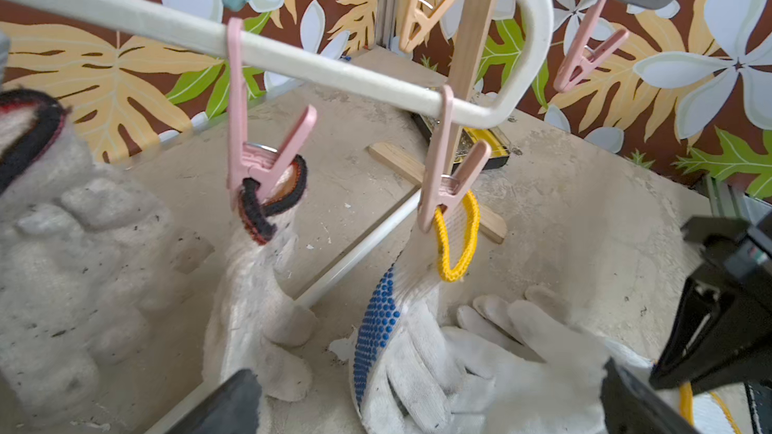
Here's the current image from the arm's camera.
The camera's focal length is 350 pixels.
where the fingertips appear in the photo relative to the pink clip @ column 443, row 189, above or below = below
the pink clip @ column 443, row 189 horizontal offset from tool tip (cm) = 0.5 right
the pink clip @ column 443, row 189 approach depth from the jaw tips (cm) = 10.6
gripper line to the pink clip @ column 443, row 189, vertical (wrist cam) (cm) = 0.3 up
